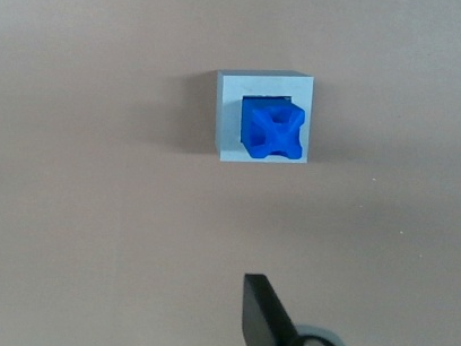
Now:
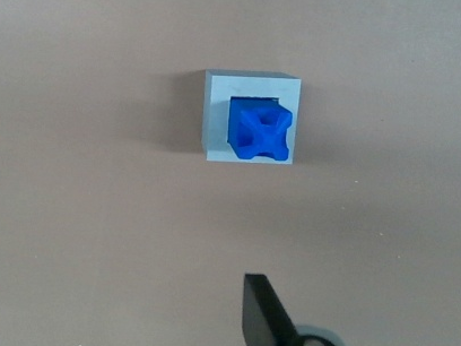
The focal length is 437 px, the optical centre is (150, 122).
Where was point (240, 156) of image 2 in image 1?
[253, 156]
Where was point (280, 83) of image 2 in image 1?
[292, 81]
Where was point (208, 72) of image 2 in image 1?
[220, 73]
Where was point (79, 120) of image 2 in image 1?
[93, 123]
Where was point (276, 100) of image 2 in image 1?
[288, 98]
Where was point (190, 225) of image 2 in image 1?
[205, 226]
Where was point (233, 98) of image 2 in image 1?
[245, 98]
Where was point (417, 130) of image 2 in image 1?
[435, 126]
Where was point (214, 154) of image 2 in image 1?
[227, 154]
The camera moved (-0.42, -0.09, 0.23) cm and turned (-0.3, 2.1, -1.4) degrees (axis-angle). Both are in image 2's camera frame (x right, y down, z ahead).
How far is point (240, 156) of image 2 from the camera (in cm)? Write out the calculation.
Match in image 1: (253, 156)
Lens distortion: small
Without the rotation = (253, 156) rotated by (0.3, -2.1, 1.4) degrees = (235, 156)
Parallax in x = 235 - 240 = -5 px, too small to triangulate
Estimated depth ≈ 42.1 cm
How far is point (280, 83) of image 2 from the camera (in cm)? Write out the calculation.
Match in image 1: (292, 81)
Lens distortion: small
Without the rotation = (292, 81) rotated by (0.3, -2.1, 1.4) degrees = (276, 82)
Parallax in x = 276 - 280 = -4 px, too small to triangulate
Estimated depth ≈ 44.4 cm
